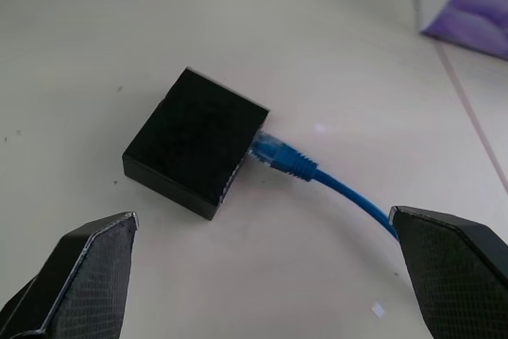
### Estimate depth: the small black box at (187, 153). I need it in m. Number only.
0.158

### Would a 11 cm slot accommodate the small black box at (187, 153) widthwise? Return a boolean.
true

